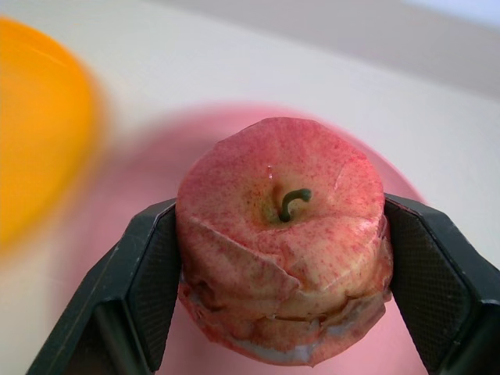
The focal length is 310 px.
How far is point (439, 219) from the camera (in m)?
0.073
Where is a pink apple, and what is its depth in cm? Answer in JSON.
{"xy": [282, 291], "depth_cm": 6.7}
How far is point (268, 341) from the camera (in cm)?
7.2
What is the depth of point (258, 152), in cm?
8.6
